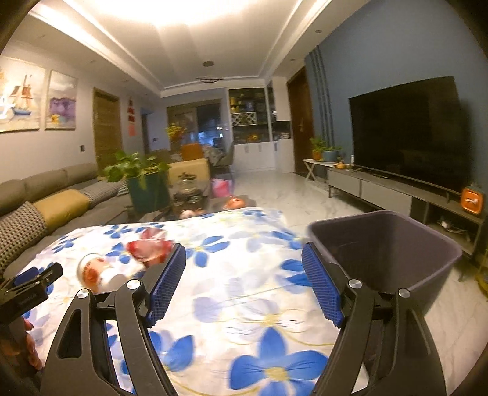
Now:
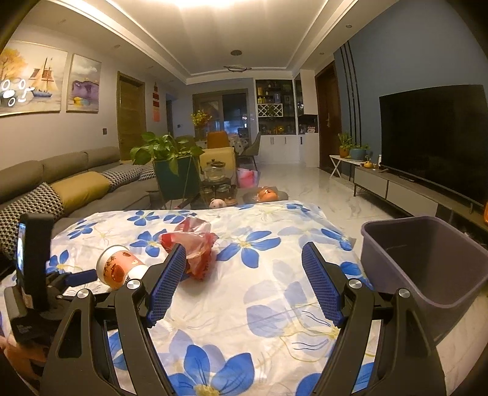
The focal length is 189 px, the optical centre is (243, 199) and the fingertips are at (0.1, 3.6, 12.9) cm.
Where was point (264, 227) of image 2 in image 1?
[217, 233]
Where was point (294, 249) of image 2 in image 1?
[240, 250]
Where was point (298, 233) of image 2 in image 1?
[248, 236]
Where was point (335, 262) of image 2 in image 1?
[276, 260]
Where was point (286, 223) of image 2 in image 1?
[238, 228]
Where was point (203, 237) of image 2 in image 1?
[159, 242]
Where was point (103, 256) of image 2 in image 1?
[81, 263]
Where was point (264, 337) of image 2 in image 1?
[204, 322]
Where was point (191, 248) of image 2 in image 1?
[150, 252]
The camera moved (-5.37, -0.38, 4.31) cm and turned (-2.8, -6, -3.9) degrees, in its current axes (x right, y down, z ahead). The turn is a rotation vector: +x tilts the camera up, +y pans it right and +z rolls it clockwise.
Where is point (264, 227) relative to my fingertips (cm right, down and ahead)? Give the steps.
Same point in image 1: (217, 233)
Lens distortion: small
Without the rotation = (217, 233) rotated by (2.8, 6, 3.9) degrees = (235, 222)
Parallax in x = 235 - 264 = -29 px
Pixels from centre = 235 - 243 = -8 px
Depth = (focal length * move right - pixels from centre * move ahead) / parallax = (189 * (-5.37) - (-8) * 4.31) / (-29) = (-1014.93 - (-34.48)) / (-29) = -980.45 / (-29) = 33.8 cm
Right of the camera = (x - centre x) * depth / focal length = (264 - 243) * 33.8 / 189 = 3.8 cm
Down from the camera = (y - centre y) * depth / focal length = (227 - 199) * 33.8 / 189 = 5.0 cm
From the fingertips = (right, down, depth) - fingertips = (3.8, 5.0, 33.8) - (0.1, 3.6, 12.9) = (3.7, 1.4, 20.9) cm
Between the fingers? no
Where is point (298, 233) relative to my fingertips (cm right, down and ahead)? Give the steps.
Same point in image 1: (248, 236)
Lens distortion: too large to triangulate
Estimated depth ≈ 31.5 cm
Right of the camera ≈ 9.6 cm
Down from the camera ≈ 5.9 cm
From the fingertips = (right, down, depth) - fingertips = (9.6, 5.9, 31.5) - (0.1, 3.6, 12.9) = (9.5, 2.3, 18.6) cm
Between the fingers? no
